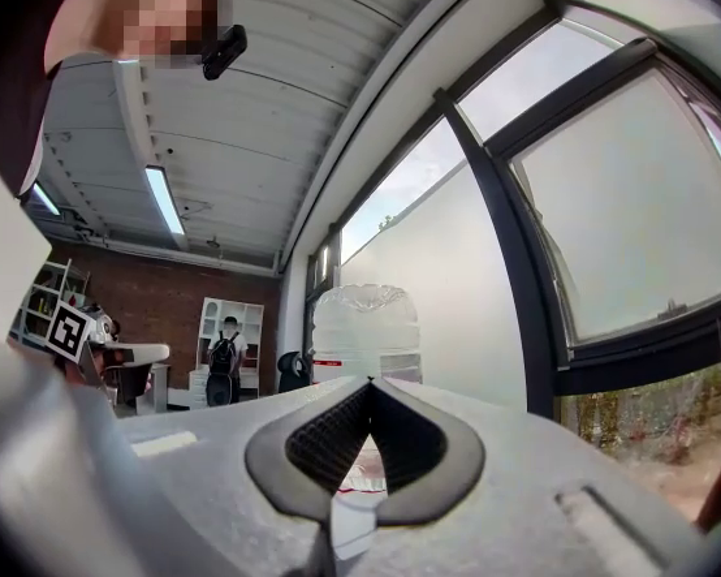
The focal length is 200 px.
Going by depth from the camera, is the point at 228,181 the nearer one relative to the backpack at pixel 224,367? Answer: Yes.
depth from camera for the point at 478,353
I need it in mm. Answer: 645 mm.
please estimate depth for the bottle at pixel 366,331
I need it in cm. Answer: 35.1 cm.
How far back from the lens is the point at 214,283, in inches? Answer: 120.6 in.
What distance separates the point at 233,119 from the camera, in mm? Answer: 1173 mm.
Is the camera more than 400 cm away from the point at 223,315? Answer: No.
